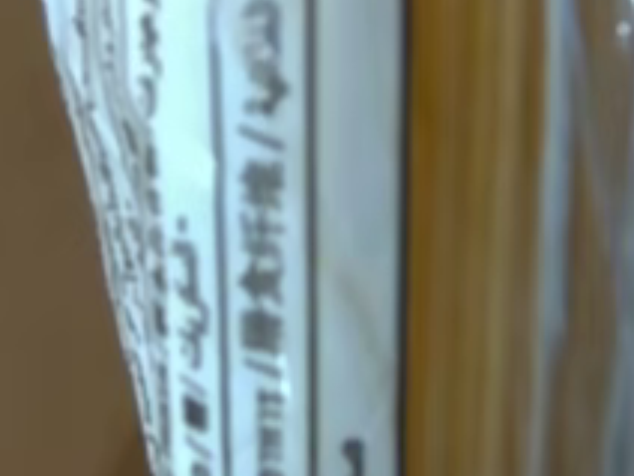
**Now find how far the spot at (28, 348) is from the spot at (58, 432).
Options: 10.0 centimetres | 6.5 centimetres | 15.5 centimetres**
10.0 centimetres

**What's the distance to the spot at (49, 264) from the camera position?
Options: 79.7 centimetres | 40.0 centimetres**
40.0 centimetres

**Camera distance of the spot at (58, 432)?
Options: 54.0 centimetres | 99.8 centimetres**
54.0 centimetres

**Where along the depth axis is the spot at (16, 34), counting from the camera?
Options: 59.2 centimetres | 29.3 centimetres**
29.3 centimetres

